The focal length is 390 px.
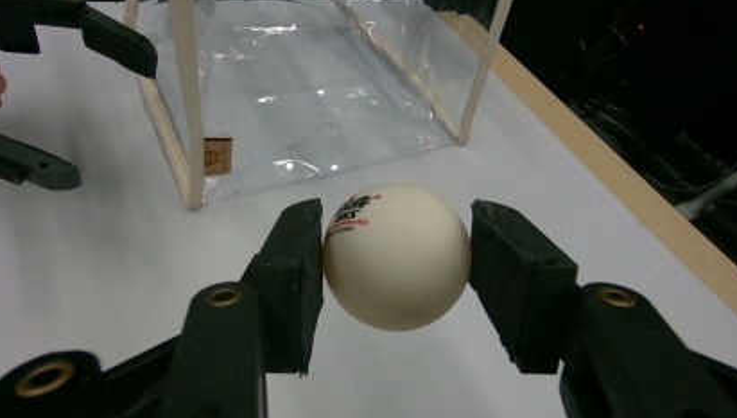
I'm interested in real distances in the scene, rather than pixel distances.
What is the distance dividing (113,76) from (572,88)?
5.754ft

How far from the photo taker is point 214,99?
330 mm

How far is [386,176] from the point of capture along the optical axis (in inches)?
12.67

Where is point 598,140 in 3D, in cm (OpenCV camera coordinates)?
(27.3, -8.1, 46.4)

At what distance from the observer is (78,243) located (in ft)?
0.754

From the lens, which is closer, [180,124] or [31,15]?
[31,15]

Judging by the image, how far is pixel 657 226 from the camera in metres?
0.385

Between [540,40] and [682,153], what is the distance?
774mm

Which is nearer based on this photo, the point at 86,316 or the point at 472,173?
the point at 86,316

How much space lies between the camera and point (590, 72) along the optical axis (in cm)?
165.6

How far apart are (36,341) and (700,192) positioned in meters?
1.866

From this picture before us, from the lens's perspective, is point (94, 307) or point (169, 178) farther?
point (169, 178)

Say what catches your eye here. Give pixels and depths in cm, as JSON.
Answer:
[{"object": "white ball", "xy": [397, 255], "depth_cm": 7.8}]

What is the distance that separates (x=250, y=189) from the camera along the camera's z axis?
11.14 inches

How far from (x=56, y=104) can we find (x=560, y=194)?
0.421 m

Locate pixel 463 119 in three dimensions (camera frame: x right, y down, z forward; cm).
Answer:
(8.6, -8.1, 35.2)

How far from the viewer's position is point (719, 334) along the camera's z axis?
0.302 meters

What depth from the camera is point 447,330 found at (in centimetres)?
25.2
